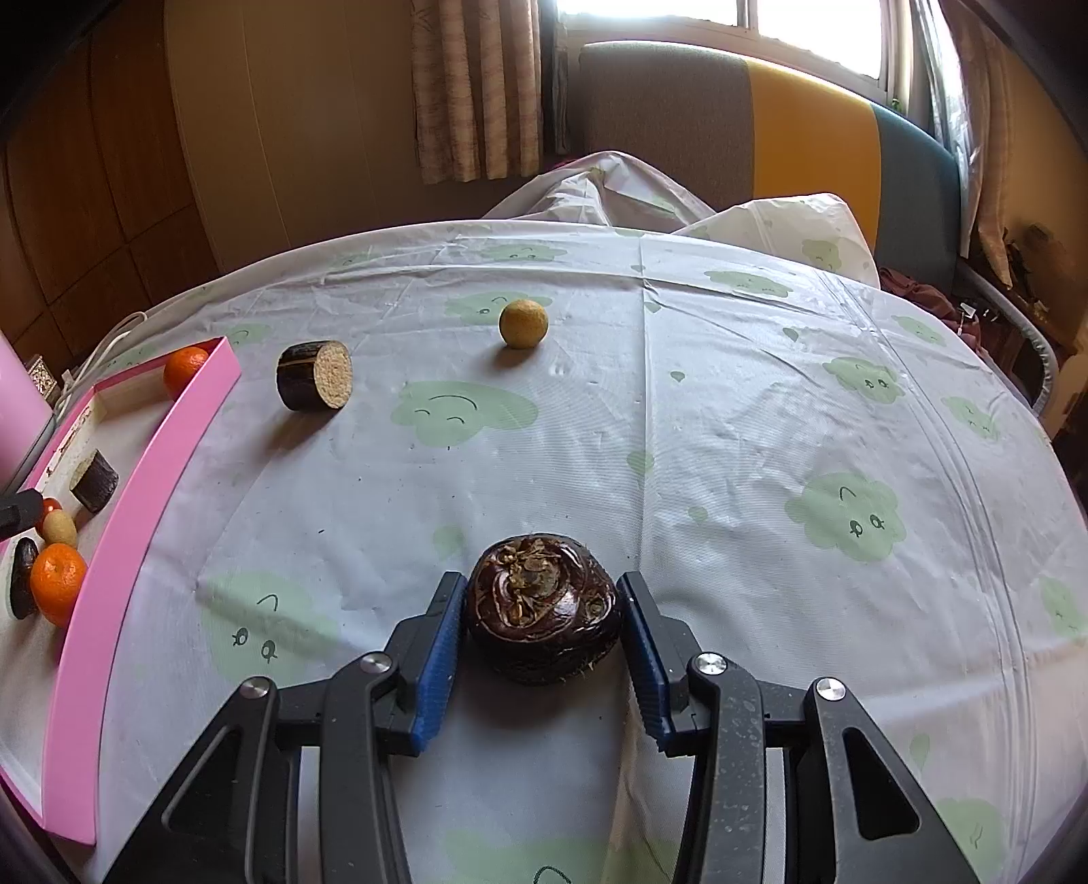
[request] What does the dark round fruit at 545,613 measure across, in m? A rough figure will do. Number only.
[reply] 0.04
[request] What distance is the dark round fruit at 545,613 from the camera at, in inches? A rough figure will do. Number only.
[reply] 4
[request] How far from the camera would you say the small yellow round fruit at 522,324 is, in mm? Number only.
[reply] 203
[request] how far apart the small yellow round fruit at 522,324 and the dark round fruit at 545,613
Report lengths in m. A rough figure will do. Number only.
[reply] 0.15
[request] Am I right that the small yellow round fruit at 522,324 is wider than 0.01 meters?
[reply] yes
